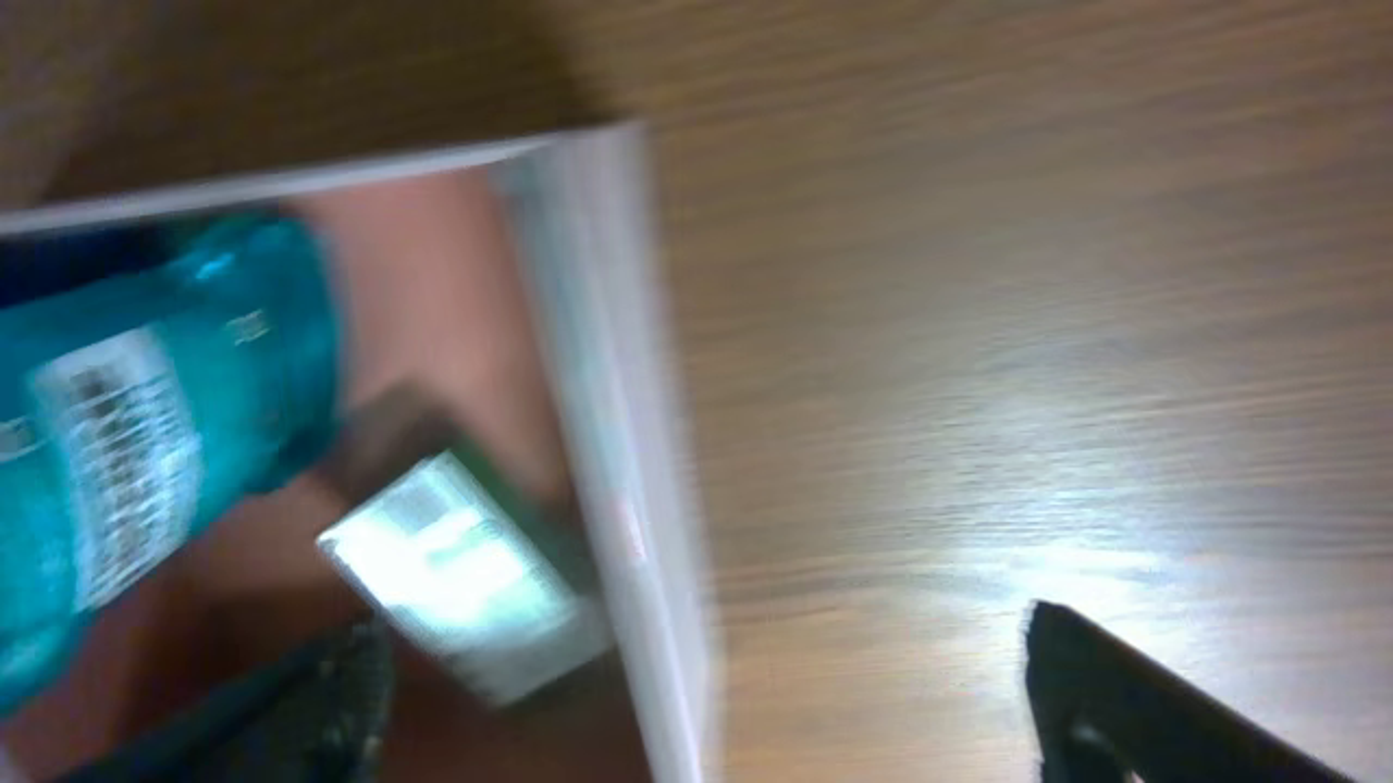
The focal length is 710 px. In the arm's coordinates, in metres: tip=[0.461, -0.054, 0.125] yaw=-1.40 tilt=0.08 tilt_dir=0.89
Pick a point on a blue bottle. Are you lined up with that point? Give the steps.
Blue bottle: pixel (170, 362)
Going straight down, the gripper lands at: (716, 349)
Gap right in the image: about -0.118 m
Gap up in the image: about 0.016 m
Image right, in the arm's axes = (cos(yaw), sin(yaw)) = (cos(-1.40), sin(-1.40)) = (0.170, -0.985)
Image up, in the arm's axes = (-sin(yaw), cos(yaw)) = (0.985, 0.170)
Move = gap right * image right + gap up * image up = -0.118 * (0.170, -0.985) + 0.016 * (0.985, 0.170) = (-0.004, 0.119) m
New position = tip + move = (0.461, -0.054) + (-0.004, 0.119) = (0.457, 0.065) m
Distance to move = sqrt((-0.004)^2 + 0.119^2) = 0.119 m
Lined up (within 0.02 m)? 0.119 >= 0.02, so no
